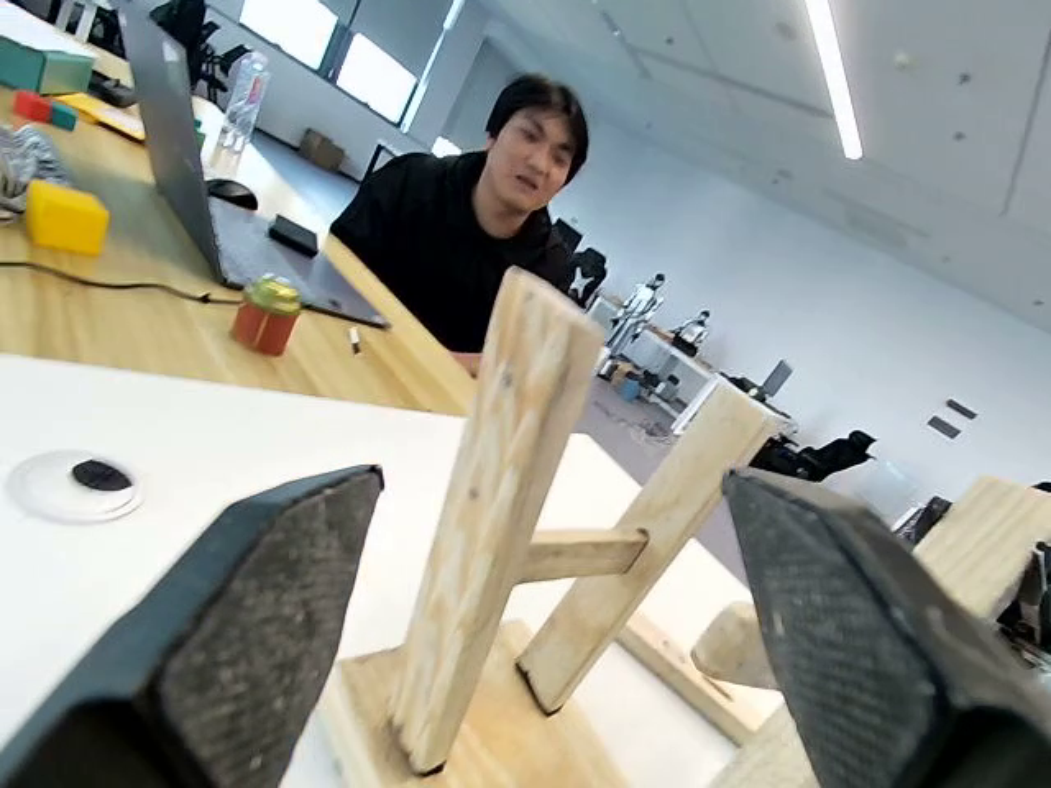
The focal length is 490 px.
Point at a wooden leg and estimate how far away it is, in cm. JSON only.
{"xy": [728, 430], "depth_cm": 25.7}
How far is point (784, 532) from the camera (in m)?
0.075
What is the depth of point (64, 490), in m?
0.275
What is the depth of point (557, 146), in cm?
92.3
